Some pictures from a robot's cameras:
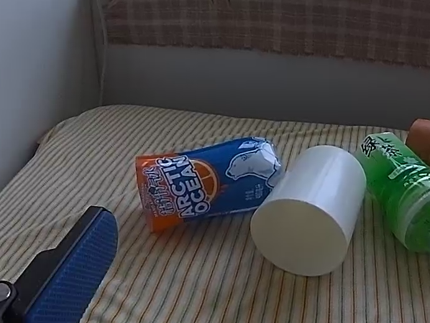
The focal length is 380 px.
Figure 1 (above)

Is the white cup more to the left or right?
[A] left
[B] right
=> [B] right
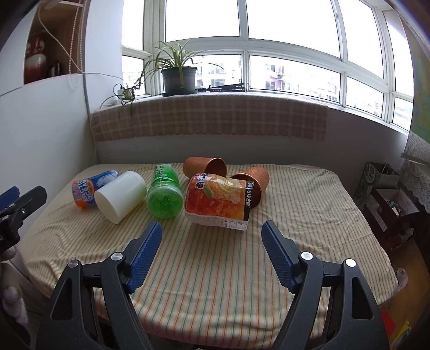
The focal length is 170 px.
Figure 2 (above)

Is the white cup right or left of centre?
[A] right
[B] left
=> [B] left
